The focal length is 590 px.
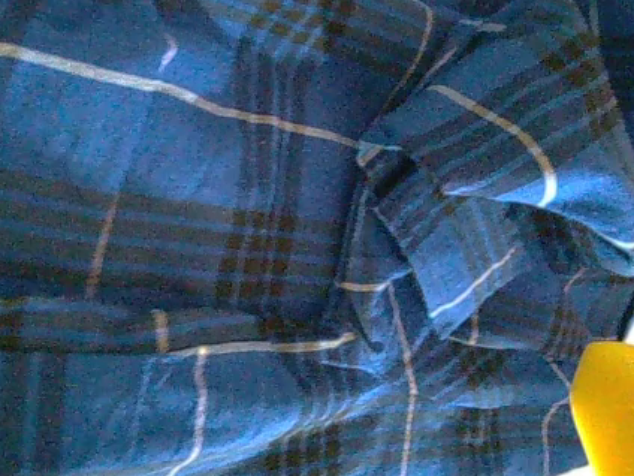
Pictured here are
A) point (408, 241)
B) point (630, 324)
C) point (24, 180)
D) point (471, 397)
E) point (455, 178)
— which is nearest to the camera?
point (24, 180)

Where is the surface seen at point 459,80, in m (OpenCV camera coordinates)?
(0.056, -0.062, 0.230)

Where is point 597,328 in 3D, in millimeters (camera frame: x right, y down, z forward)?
(177, 56, 389)

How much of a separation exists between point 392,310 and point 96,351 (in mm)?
143

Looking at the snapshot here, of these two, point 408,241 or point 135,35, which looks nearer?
point 135,35

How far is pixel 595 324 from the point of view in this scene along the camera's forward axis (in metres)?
0.386

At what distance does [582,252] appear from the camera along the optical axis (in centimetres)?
29.6

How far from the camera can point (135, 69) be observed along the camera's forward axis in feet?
0.572

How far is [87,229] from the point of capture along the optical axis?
0.185 metres

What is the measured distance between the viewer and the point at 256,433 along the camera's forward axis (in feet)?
0.713

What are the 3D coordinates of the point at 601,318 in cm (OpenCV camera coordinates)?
(17.9, 5.0, 38.7)

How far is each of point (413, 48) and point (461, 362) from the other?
16.3 centimetres

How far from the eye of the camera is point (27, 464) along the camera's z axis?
17.1cm

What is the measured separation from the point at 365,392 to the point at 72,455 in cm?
12.8

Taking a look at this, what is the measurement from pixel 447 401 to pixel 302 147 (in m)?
0.158

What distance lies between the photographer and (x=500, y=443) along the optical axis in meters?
0.348

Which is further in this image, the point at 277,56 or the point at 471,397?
the point at 471,397

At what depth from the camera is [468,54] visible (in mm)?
243

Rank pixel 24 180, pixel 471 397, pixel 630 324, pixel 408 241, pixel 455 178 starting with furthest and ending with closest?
pixel 630 324 > pixel 471 397 > pixel 408 241 > pixel 455 178 > pixel 24 180

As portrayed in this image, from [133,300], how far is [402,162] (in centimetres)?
12.7

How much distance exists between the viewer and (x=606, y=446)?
0.093 m

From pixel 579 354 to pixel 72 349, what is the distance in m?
0.295
